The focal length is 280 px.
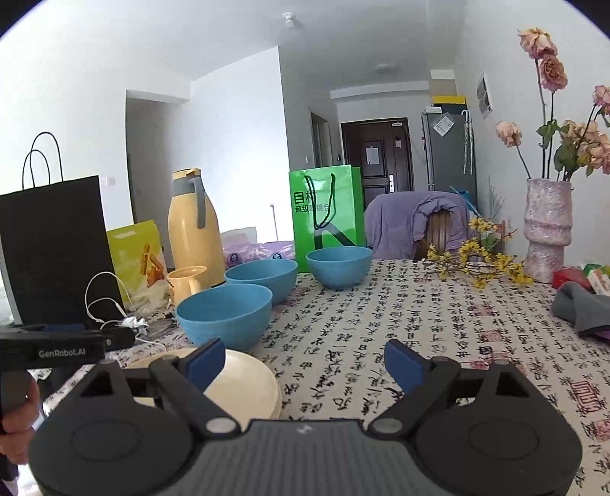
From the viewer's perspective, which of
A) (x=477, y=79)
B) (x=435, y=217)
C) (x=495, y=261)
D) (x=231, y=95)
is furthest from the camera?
(x=231, y=95)

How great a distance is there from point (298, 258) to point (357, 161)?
4.35 meters

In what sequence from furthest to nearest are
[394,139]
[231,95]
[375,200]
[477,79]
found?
[394,139]
[231,95]
[477,79]
[375,200]

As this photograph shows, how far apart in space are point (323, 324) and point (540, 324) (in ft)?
1.18

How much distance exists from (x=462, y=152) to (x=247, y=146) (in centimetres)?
230.3

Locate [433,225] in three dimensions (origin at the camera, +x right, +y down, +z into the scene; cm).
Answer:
(55.2, -21.7, 113.1)

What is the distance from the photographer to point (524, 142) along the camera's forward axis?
110.1 centimetres

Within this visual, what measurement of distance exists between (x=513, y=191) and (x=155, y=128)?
4.17 meters

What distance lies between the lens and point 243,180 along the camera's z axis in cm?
295.9

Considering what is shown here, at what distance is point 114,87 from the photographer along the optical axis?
6.220 ft

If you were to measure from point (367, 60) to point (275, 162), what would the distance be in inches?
73.33

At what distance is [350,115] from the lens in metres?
4.22

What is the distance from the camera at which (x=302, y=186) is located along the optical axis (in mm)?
666

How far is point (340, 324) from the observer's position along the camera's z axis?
0.43 meters

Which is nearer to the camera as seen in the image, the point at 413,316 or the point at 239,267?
the point at 413,316

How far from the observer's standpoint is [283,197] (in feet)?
9.43

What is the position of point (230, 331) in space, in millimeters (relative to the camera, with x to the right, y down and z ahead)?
(-92, 67, 332)

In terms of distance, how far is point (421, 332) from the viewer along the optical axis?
0.38 meters

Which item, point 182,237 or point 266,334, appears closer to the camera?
point 266,334

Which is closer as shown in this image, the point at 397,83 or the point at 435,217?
the point at 435,217

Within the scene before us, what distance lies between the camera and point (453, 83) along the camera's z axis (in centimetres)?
260.3

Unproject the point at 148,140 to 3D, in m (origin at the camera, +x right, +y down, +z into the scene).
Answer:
(-2.264, -1.945, 3.279)

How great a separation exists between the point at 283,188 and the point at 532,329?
2768 mm
